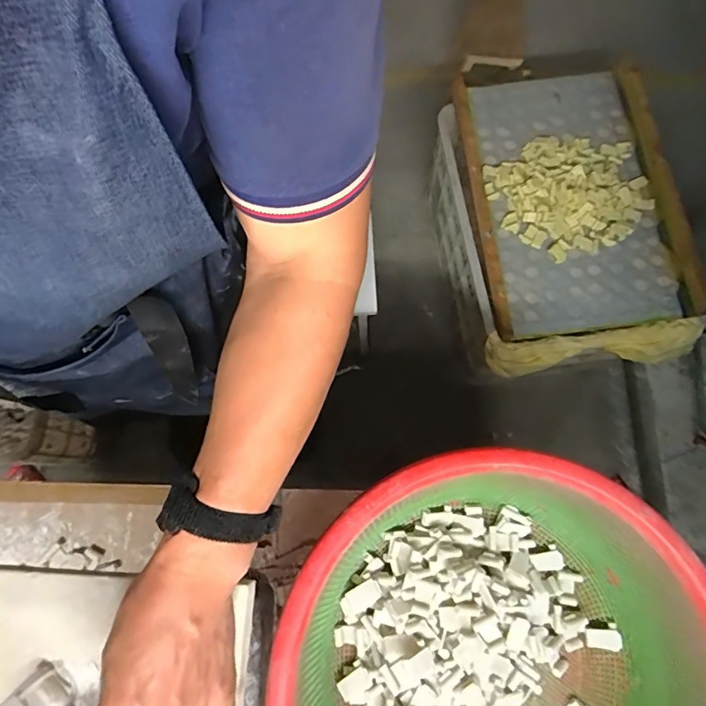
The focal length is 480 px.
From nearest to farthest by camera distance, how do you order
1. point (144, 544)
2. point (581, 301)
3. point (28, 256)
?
point (28, 256) < point (144, 544) < point (581, 301)

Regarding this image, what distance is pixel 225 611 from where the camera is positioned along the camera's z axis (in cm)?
32.4

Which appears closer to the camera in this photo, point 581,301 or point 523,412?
point 581,301

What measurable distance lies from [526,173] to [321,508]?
839mm

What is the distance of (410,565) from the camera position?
21.66 inches

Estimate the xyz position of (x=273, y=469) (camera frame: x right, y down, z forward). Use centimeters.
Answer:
(-5.2, 7.6, 31.8)

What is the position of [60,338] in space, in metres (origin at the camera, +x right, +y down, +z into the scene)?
(-0.167, -0.008, 0.279)

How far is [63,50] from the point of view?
6.22 inches

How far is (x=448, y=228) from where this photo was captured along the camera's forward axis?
1.218m

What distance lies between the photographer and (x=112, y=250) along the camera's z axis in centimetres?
22.6

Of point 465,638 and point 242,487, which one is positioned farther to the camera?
point 465,638

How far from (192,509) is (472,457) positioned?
0.289 metres

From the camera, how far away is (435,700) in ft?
1.742

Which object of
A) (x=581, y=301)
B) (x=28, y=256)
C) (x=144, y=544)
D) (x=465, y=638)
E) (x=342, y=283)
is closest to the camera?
(x=28, y=256)

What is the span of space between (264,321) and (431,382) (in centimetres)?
109.0

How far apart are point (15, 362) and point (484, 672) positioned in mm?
552

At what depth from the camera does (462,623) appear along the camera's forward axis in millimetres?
537

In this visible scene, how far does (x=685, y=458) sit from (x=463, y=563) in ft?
2.998

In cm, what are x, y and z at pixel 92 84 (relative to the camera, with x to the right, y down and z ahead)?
(-9.0, -9.3, 16.8)

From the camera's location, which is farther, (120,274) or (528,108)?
(528,108)

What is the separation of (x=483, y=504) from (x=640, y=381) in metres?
0.801

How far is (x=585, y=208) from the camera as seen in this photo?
0.998m

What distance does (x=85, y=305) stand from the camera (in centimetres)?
25.3
